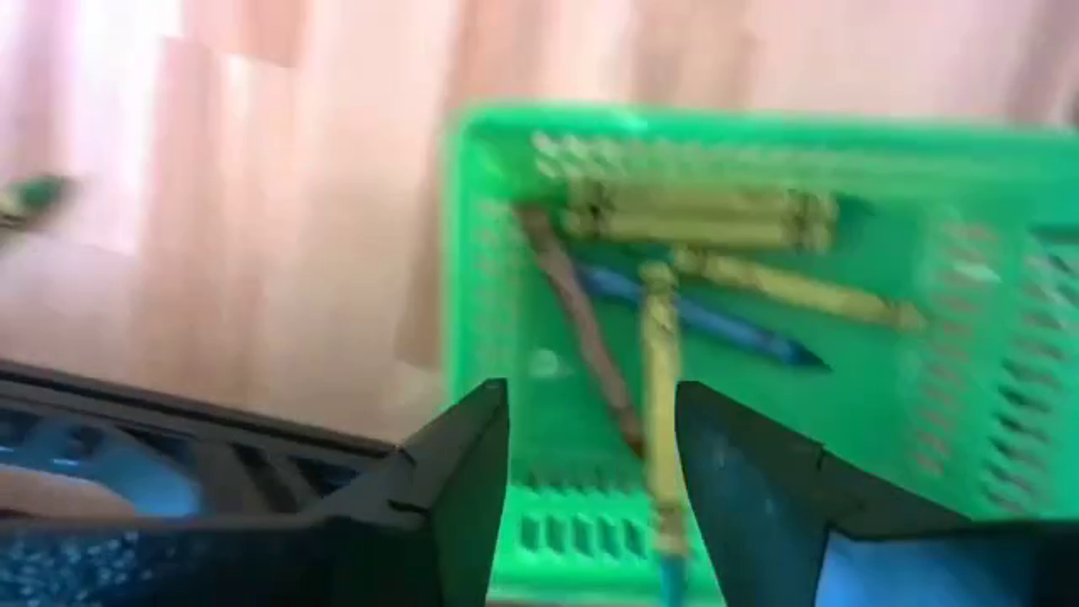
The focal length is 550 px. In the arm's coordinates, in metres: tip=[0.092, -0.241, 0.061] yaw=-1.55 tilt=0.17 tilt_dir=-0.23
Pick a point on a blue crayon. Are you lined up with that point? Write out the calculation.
Blue crayon: pixel (604, 284)
Where the gripper would land: (571, 337)
Offset right in the image ≈ 0.009 m
Offset up in the image ≈ 0.016 m
Image right, in the arm's axes = (cos(yaw), sin(yaw)) = (cos(-1.55), sin(-1.55)) = (0.021, -1.000)
Image up, in the arm's axes = (-sin(yaw), cos(yaw)) = (1.000, 0.021)
Move = offset right · image right + offset up · image up = 0.009 · (0.021, -1.000) + 0.016 · (1.000, 0.021) = (0.016, -0.009) m
Target = tip + move = (0.092, -0.241) + (0.016, -0.009) = (0.108, -0.250) m
Length of the move = √(0.016² + (-0.009)²) = 0.018 m
Lined up (within 0.02 m)? 0.018 < 0.02, so yes
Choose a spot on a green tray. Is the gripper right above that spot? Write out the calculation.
Green tray: pixel (941, 403)
Where the gripper would land: (571, 337)
Offset right in the image ≈ 0.113 m
Offset up in the image ≈ -0.021 m
Image right, in the arm's axes = (cos(yaw), sin(yaw)) = (cos(-1.55), sin(-1.55)) = (0.021, -1.000)
Image up, in the arm's axes = (-sin(yaw), cos(yaw)) = (1.000, 0.021)
Move = offset right · image right + offset up · image up = 0.113 · (0.021, -1.000) + (-0.021) · (1.000, 0.021) = (-0.019, -0.113) m
Target = tip + move = (0.092, -0.241) + (-0.019, -0.113) = (0.073, -0.354) m
Length of the move = √((-0.019)² + (-0.113)²) = 0.115 m
Lined up (within 0.02 m)? 0.115 ≥ 0.02, so no
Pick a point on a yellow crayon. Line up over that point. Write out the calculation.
Yellow crayon: pixel (840, 300)
Where the gripper would land: (571, 337)
Offset right in the image ≈ 0.081 m
Offset up in the image ≈ 0.010 m
Image right, in the arm's axes = (cos(yaw), sin(yaw)) = (cos(-1.55), sin(-1.55)) = (0.021, -1.000)
Image up, in the arm's axes = (-sin(yaw), cos(yaw)) = (1.000, 0.021)
Move = offset right · image right + offset up · image up = 0.081 · (0.021, -1.000) + 0.010 · (1.000, 0.021) = (0.012, -0.081) m
Target = tip + move = (0.092, -0.241) + (0.012, -0.081) = (0.104, -0.322) m
Length of the move = √(0.012² + (-0.081)²) = 0.082 m
Lined up before the move (within 0.02 m)? 0.082 ≥ 0.02, so no
